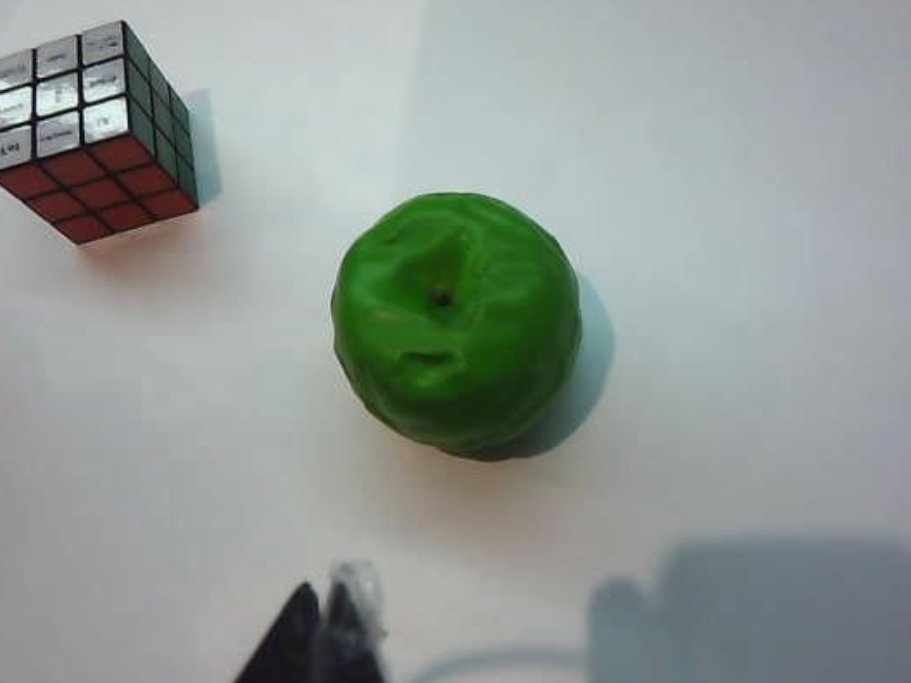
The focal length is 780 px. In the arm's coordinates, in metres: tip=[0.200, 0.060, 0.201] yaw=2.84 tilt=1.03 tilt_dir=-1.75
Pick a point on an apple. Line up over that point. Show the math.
Apple: pixel (456, 316)
Going straight down, the gripper lands at: (478, 655)
Gap right in the picture ≈ 0.003 m
Gap up in the picture ≈ 0.085 m
Picture right, in the arm's axes = (cos(yaw), sin(yaw)) = (cos(2.84), sin(2.84)) = (-0.955, 0.297)
Picture up, in the arm's axes = (-sin(yaw), cos(yaw)) = (-0.297, -0.955)
Move = gap right × picture right + gap up × picture up = 0.003 × (-0.955, 0.297) + 0.085 × (-0.297, -0.955) = (-0.028, -0.080) m
Goal = tip + move = (0.200, 0.060) + (-0.028, -0.080) = (0.172, -0.020) m
Distance to move = √((-0.028)² + (-0.080)²) = 0.085 m
Lined up already (within 0.02 m)? 0.085 ≥ 0.02, so no
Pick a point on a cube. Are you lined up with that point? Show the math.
Cube: pixel (88, 144)
Going straight down, the gripper lands at: (478, 655)
Gap right in the picture ≈ -0.132 m
Gap up in the picture ≈ 0.166 m
Picture right, in the arm's axes = (cos(yaw), sin(yaw)) = (cos(2.84), sin(2.84)) = (-0.955, 0.297)
Picture up, in the arm's axes = (-sin(yaw), cos(yaw)) = (-0.297, -0.955)
Move = gap right × picture right + gap up × picture up = -0.132 × (-0.955, 0.297) + 0.166 × (-0.297, -0.955) = (0.077, -0.198) m
Goal = tip + move = (0.200, 0.060) + (0.077, -0.198) = (0.277, -0.138) m
Distance to move = √(0.077² + (-0.198)²) = 0.212 m
Lined up (within 0.02 m)? 0.212 ≥ 0.02, so no
